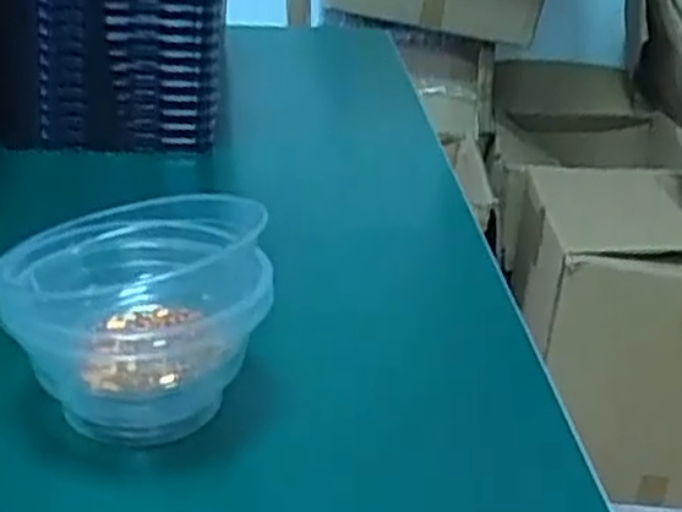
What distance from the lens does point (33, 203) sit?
669 mm

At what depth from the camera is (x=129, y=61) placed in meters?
0.72

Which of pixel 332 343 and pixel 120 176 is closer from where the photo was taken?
pixel 332 343

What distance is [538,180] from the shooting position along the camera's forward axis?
1.79 meters

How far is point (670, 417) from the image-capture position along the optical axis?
158.6 centimetres

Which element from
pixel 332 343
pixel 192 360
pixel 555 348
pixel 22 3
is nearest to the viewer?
pixel 192 360

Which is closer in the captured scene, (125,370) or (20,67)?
(125,370)

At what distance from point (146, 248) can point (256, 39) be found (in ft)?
2.94

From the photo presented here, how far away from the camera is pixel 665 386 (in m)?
1.57

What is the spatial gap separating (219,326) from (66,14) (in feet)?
1.31

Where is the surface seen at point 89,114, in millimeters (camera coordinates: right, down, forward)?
(-187, -106, 719)

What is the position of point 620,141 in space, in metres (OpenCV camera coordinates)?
(0.826, -0.339, 2.859)

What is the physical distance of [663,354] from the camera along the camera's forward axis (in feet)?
5.08

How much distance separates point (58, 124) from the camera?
0.72m

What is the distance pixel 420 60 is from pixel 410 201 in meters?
1.14

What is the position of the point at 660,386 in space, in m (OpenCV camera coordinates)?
(0.519, 0.212, 1.568)

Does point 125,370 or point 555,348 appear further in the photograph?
point 555,348

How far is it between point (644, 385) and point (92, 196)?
3.740ft

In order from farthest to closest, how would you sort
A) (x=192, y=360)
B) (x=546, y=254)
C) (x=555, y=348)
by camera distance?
1. (x=546, y=254)
2. (x=555, y=348)
3. (x=192, y=360)

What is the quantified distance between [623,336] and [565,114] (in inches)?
50.10

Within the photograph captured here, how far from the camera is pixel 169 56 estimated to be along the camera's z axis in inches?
28.64

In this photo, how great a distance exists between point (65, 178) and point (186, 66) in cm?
12.6

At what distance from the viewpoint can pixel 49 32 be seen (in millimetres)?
694
